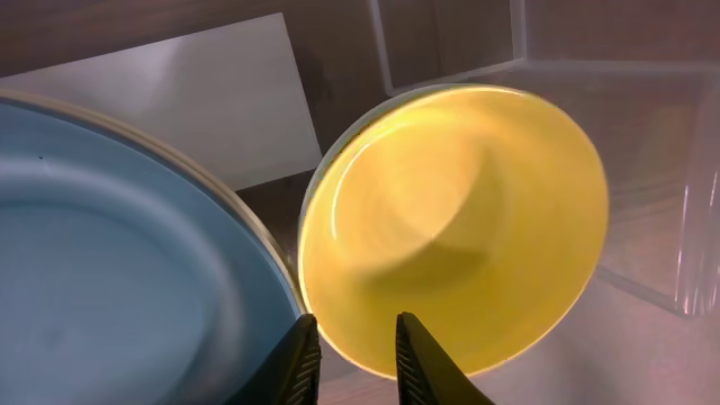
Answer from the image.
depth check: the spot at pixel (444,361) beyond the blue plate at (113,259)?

no

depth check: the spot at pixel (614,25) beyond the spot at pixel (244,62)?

yes

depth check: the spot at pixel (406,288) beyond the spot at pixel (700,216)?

no

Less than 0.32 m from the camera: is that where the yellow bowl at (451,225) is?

yes

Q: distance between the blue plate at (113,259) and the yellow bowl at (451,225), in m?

Measured in 3D, the distance from the blue plate at (113,259) to the yellow bowl at (451,225) is 0.155 m.

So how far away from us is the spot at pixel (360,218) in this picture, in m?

The estimated depth of the spot at pixel (360,218) from the camera is 0.174 m.

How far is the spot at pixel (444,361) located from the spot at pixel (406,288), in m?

The distance separating the spot at pixel (444,361) and the spot at pixel (406,288) is roughly 0.117 m.

